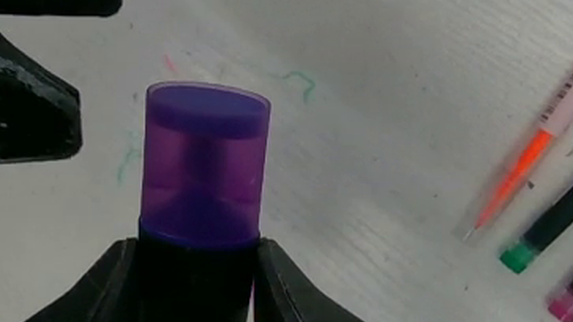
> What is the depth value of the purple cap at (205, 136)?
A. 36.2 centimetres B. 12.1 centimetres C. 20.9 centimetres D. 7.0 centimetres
B. 12.1 centimetres
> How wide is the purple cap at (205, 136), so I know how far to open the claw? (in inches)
1.0 inches
